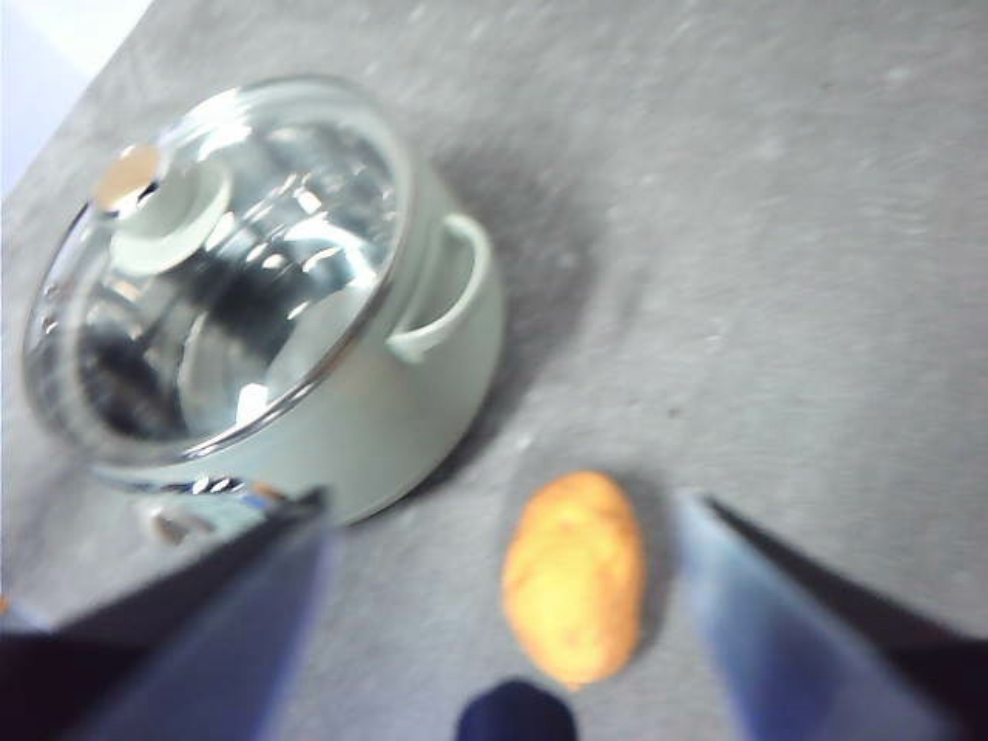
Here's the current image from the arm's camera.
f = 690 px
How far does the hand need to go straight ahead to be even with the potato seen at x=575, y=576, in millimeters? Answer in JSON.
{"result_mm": 137}
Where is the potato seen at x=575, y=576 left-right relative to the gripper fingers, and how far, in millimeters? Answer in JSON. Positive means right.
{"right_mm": 31}
